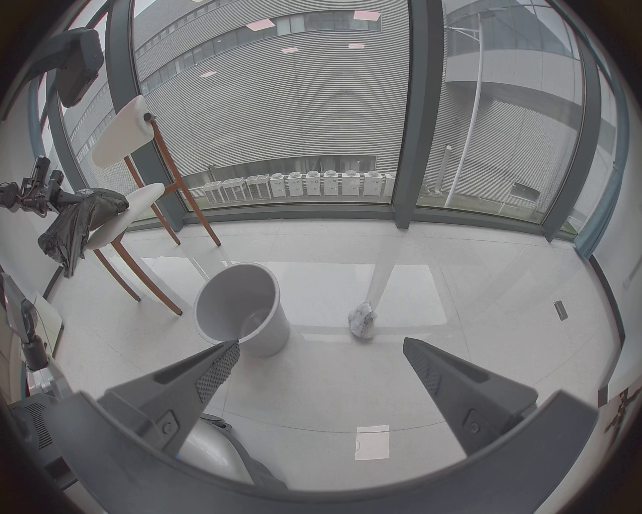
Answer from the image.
the depth at the spot at pixel x=410, y=140?
A) 24 inches
B) 17 inches
A
what's the gap in depth from the spot at pixel x=289, y=130 to the spot at pixel x=181, y=252
A) 5 inches
B) 2 inches
C) 3 inches
D) 1 inch
A
At what distance from the camera does the spot at pixel x=173, y=177 appear?
A) 53 inches
B) 33 inches
B
